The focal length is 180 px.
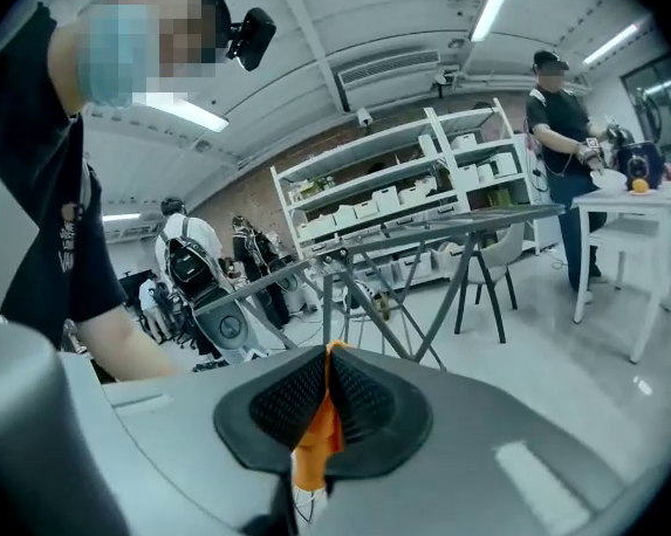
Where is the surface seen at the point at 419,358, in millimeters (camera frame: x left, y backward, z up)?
(-230, -432, -248)

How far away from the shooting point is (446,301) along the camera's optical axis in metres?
0.381

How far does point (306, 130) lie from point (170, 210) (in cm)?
218.4

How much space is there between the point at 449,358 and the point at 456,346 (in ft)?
0.396

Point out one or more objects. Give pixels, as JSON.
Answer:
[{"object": "person", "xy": [554, 142]}]

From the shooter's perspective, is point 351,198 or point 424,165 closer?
point 424,165

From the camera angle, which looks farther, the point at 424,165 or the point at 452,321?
the point at 424,165

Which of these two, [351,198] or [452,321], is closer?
[452,321]

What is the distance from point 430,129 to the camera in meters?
1.642

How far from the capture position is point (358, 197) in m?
2.397

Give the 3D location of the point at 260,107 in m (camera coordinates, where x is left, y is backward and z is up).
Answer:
(0.962, -1.679, 2.095)

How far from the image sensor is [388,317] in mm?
1686

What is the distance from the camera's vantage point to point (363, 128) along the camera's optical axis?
2144 millimetres

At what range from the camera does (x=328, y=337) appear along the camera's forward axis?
0.455 meters

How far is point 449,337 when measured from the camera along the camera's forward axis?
1134 millimetres

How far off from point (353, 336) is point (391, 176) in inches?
72.11

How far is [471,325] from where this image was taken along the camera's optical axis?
44.79 inches

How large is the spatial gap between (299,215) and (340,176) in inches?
33.82
